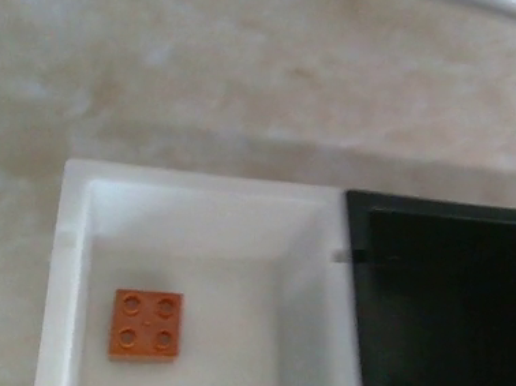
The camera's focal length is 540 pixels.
The span of the glossy orange-brown lego at (146, 317) from edge to edge is 0.031m.
Looking through the camera, the glossy orange-brown lego at (146, 317) is about 0.257m away.
